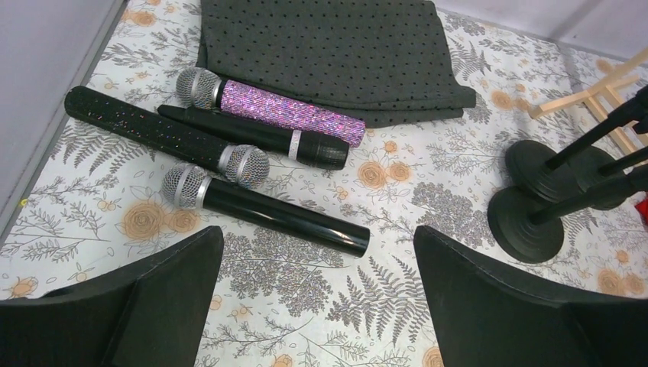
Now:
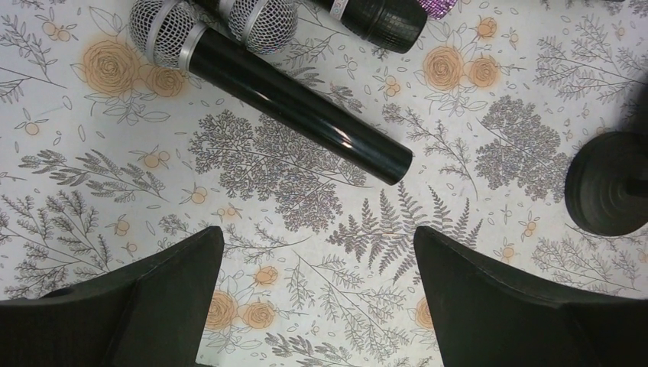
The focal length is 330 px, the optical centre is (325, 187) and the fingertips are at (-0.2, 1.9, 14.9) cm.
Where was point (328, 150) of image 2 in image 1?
[308, 243]
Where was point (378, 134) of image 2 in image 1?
[340, 221]
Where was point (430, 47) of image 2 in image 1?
[359, 164]
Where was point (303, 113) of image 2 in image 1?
[285, 218]
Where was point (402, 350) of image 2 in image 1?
out of view
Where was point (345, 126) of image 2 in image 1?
[315, 220]
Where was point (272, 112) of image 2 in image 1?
[264, 222]
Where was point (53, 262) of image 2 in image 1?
out of view
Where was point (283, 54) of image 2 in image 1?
[262, 188]
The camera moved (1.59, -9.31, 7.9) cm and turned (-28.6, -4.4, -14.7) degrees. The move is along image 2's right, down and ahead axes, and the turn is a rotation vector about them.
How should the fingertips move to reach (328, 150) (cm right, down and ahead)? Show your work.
Same point in image 1: (308, 243)
Lens distortion: small
Without the rotation = (308, 243) rotated by (28.6, 4.4, 14.7) degrees = (341, 72)
Shift in y = 72 - 150 = -78 px
Pixels from centre = 72 - 187 = -115 px
Depth = (focal length × move down - pixels from centre × move ahead) / shift = (330 × (-9.31) - (-115) × 7.9) / (-78) = (-3072.3 - (-908.5)) / (-78) = -2163.8 / (-78) = 27.7 cm
Right of the camera = (x - centre x) × depth / focal length = (328 - 325) × 27.7 / 330 = 0.3 cm
Down from the camera = (y - centre y) × depth / focal length = (150 - 187) × 27.7 / 330 = -3.1 cm
From the fingertips = (right, down, depth) - fingertips = (0.3, -3.1, 27.7) - (-0.2, 1.9, 14.9) = (0.5, -5.0, 12.8) cm
Is that point where the fingertips would close? no
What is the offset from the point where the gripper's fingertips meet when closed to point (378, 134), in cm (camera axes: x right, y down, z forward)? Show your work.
Same point in image 1: (340, 221)
Lens distortion: small
Without the rotation = (340, 221) rotated by (28.6, 4.4, 14.7) degrees = (381, 57)
Shift in y = 57 - 134 = -77 px
Pixels from centre = 57 - 187 = -130 px
Depth = (focal length × move down - pixels from centre × move ahead) / shift = (330 × (-9.31) - (-130) × 7.9) / (-77) = (-3072.3 - (-1027)) / (-77) = -2045.3 / (-77) = 26.6 cm
Right of the camera = (x - centre x) × depth / focal length = (378 - 325) × 26.6 / 330 = 4.3 cm
Down from the camera = (y - centre y) × depth / focal length = (134 - 187) × 26.6 / 330 = -4.3 cm
From the fingertips = (right, down, depth) - fingertips = (4.3, -4.3, 26.6) - (-0.2, 1.9, 14.9) = (4.5, -6.2, 11.7) cm
Is that point where the fingertips would close? no
